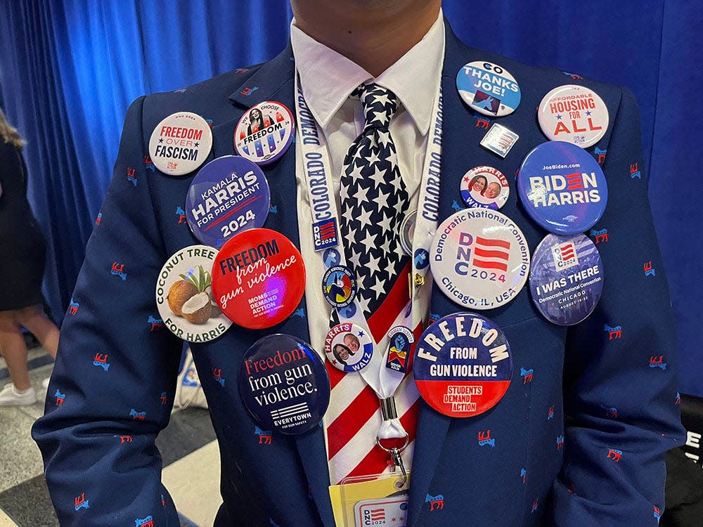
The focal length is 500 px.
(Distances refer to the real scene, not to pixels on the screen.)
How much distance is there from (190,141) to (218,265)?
0.58 feet

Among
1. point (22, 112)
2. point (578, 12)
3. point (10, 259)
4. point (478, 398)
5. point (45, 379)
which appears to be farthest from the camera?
point (22, 112)

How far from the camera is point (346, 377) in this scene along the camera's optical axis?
2.10 ft

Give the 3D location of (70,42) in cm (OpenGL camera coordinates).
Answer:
(-174, 137, -310)

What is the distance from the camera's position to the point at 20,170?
7.82 ft

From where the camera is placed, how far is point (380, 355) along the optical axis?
0.64m

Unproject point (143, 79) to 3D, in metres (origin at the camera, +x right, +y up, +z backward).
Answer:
(-1.09, 0.97, -2.62)

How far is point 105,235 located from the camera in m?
0.66

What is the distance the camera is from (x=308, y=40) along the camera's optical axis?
25.3 inches

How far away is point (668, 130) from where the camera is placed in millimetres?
1173

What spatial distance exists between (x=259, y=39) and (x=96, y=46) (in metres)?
1.55

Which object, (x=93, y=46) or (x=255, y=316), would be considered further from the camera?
(x=93, y=46)

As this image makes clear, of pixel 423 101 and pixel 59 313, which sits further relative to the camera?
pixel 59 313

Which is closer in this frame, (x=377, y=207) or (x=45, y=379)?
(x=377, y=207)

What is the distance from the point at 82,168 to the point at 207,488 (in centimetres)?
238

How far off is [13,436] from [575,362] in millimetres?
2554

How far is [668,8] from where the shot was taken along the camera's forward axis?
110 centimetres

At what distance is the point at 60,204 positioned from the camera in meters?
3.54

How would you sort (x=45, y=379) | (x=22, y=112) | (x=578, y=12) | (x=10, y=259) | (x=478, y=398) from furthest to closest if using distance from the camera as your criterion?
(x=22, y=112) → (x=45, y=379) → (x=10, y=259) → (x=578, y=12) → (x=478, y=398)

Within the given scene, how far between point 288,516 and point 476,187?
0.48 metres

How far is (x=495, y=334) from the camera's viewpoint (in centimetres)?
60

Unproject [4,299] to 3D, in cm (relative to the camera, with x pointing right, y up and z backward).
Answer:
(-173, -18, -249)

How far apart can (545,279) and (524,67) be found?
0.31m
